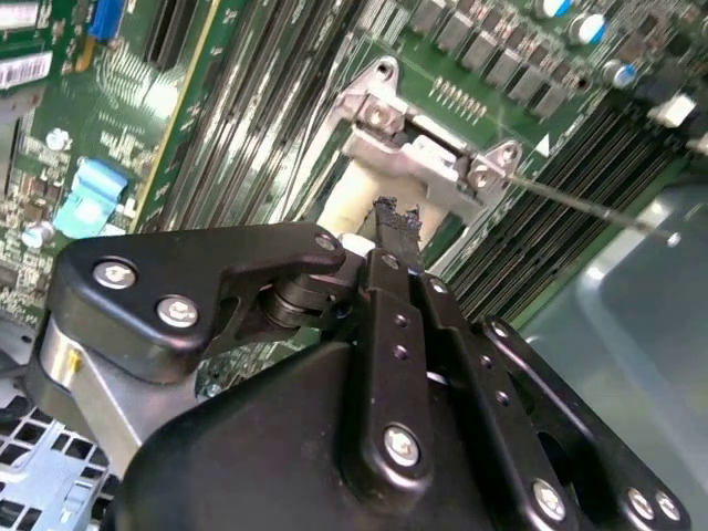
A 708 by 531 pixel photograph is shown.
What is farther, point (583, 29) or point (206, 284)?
point (583, 29)

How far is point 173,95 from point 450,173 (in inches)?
4.05

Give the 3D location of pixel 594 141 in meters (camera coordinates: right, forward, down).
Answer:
(0.089, 0.160, -0.045)

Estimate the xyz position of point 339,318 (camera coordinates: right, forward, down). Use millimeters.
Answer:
(-3, 116, 14)

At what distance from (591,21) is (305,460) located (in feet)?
0.490

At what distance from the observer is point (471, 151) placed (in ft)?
0.531

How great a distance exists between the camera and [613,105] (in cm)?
15.1

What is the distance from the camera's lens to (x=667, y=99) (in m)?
0.139

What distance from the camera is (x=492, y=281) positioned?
0.636ft

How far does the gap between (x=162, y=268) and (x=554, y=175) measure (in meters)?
0.147

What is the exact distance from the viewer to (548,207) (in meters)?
0.175

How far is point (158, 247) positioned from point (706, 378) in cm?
15.9

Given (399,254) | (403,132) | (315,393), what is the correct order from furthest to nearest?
(403,132) → (399,254) → (315,393)

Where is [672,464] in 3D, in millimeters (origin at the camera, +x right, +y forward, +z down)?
(95, 129, 60)

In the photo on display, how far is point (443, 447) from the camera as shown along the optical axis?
0.076m

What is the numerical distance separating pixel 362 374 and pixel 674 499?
0.067 meters

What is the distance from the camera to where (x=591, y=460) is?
3.46 inches

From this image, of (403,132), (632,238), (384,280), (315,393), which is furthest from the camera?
(632,238)

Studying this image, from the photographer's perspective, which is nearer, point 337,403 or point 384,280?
point 337,403

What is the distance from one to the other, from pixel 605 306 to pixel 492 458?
0.135 metres

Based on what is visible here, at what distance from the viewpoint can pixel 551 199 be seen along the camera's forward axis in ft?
0.570

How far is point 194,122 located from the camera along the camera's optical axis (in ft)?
0.487
